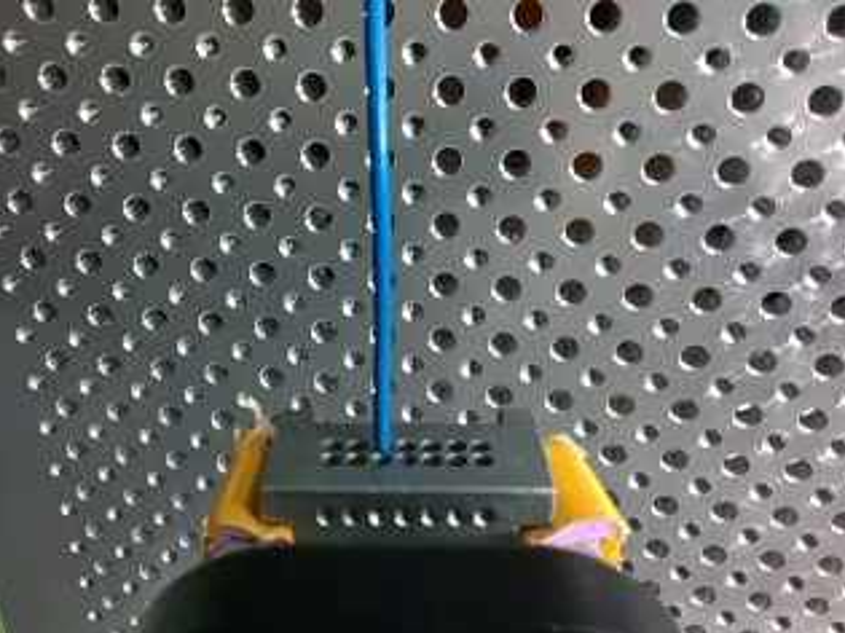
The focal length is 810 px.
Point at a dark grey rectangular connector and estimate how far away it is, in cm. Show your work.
Position in the image: (460, 486)
Edge pixels: (263, 479), (548, 476)
Apparent size = sqrt((548 - 263)**2 + (479 - 476)**2) = 285 px
True size ~ 4.0 cm
Depth = focal length * true size / apparent size = 810 * 4.0 / 285 = 11.4 cm
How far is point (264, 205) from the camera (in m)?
0.26
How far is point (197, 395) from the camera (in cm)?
29.8
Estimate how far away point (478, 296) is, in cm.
25.9
